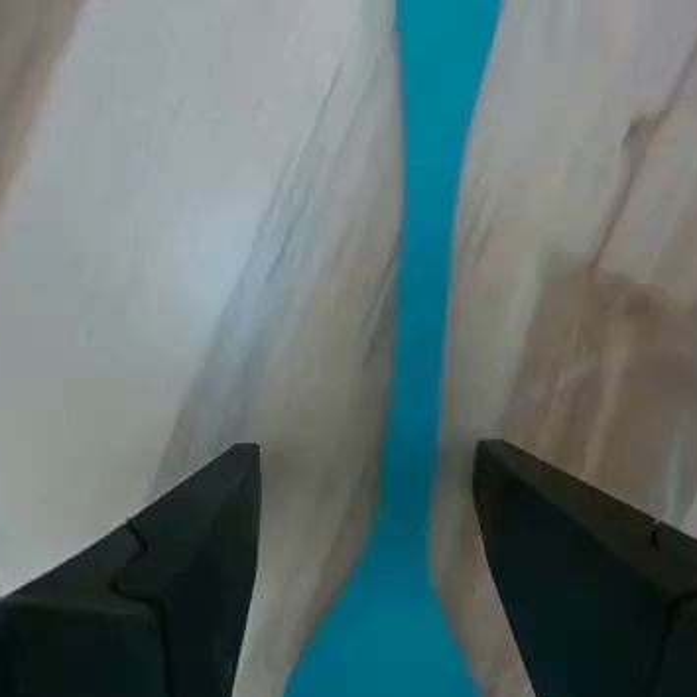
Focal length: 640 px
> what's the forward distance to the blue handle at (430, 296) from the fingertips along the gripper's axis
0.009 metres
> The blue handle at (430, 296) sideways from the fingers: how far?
0.009 metres right
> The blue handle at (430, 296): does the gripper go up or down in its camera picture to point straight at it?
up
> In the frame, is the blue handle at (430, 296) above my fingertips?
yes
